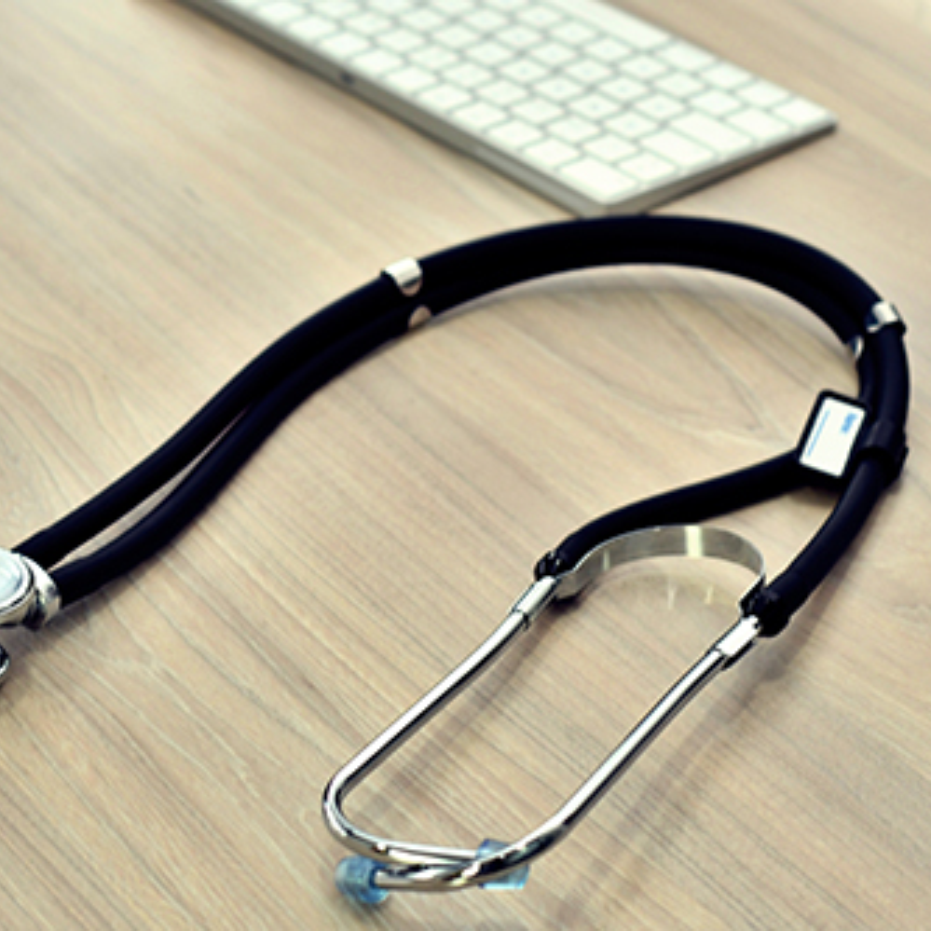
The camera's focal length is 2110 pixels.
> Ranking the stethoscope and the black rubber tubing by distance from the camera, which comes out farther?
The black rubber tubing
